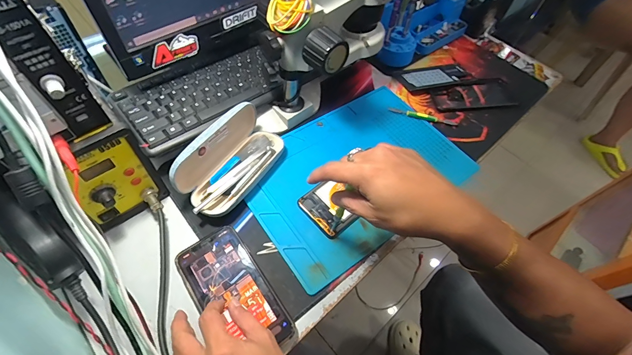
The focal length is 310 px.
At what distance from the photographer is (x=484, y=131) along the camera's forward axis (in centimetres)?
54.5

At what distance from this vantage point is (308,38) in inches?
15.34

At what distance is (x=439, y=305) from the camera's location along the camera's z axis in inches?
24.53

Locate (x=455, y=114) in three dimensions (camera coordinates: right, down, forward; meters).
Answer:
(0.256, -0.116, 0.569)

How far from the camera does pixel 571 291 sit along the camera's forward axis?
11.41 inches

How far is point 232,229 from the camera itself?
1.335ft

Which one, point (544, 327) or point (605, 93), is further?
point (605, 93)

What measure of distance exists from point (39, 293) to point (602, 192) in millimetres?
1241

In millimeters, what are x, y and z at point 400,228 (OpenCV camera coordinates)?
(73, 44, 268)

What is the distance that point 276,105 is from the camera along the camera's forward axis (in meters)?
0.51

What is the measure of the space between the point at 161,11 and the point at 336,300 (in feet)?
1.39

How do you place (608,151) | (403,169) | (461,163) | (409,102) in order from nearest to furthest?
(403,169) → (461,163) → (409,102) → (608,151)

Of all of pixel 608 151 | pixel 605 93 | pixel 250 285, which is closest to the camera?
pixel 250 285

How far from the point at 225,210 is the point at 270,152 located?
4.42 inches

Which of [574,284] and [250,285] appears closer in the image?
[574,284]

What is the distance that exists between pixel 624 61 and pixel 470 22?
172.5 centimetres

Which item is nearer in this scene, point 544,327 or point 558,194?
point 544,327

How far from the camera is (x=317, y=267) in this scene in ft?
1.30

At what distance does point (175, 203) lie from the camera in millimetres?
434

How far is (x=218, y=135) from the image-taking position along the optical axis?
0.45 meters

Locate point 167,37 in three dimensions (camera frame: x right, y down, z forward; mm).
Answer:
(-200, -189, 418)

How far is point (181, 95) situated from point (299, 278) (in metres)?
0.32

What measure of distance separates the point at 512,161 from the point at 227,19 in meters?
1.48
